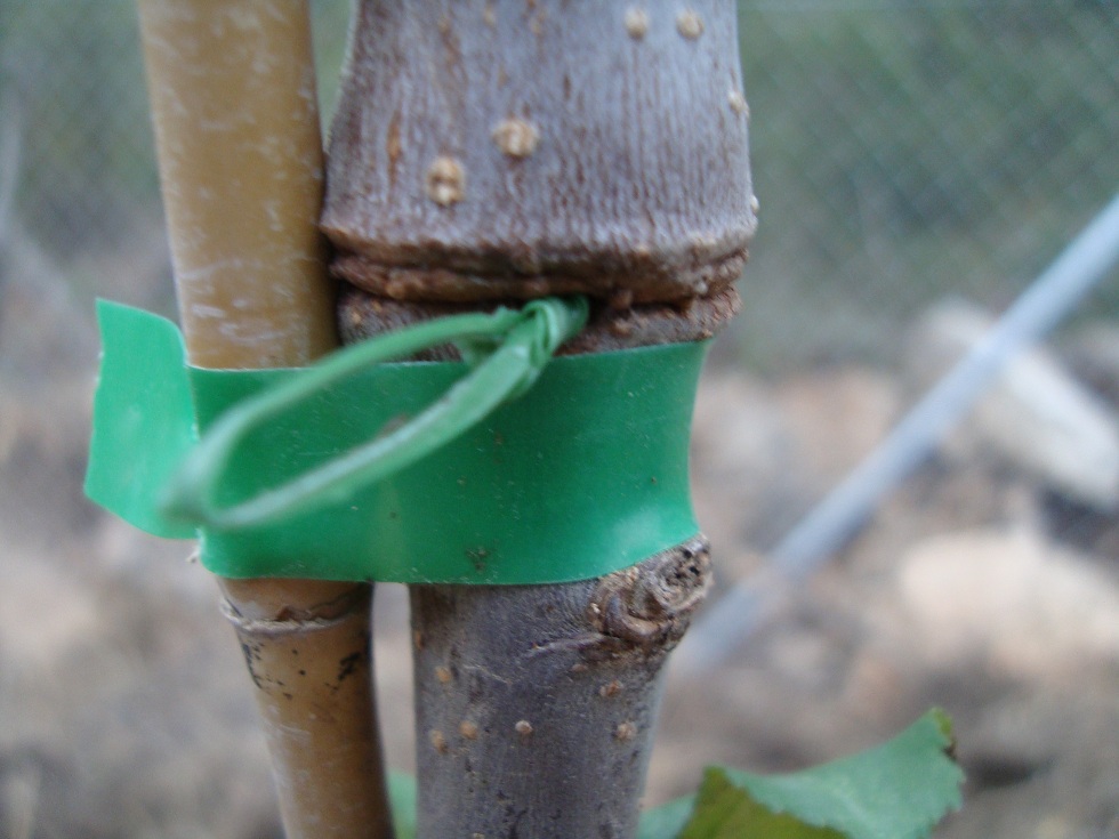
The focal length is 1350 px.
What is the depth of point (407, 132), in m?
0.092
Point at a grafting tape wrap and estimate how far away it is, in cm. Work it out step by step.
Position in the image: (396, 470)
Edge pixels: (90, 448), (684, 457)
Apparent size = √((684 − 90)² + (457 − 448)²) = 594 px
Actual size ≈ 4.3 cm
Depth = focal length × actual size / apparent size = 1350 × 4.3 / 594 = 9.8 cm
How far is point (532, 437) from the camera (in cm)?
9.6
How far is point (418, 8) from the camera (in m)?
0.091
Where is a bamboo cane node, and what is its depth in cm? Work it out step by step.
Position in the image: (283, 622)
Edge pixels: (225, 616), (363, 619)
Apparent size = √((363 − 225)² + (619 − 616)²) = 138 px
Actual size ≈ 1.1 cm
Depth = focal length × actual size / apparent size = 1350 × 1.1 / 138 = 10.8 cm
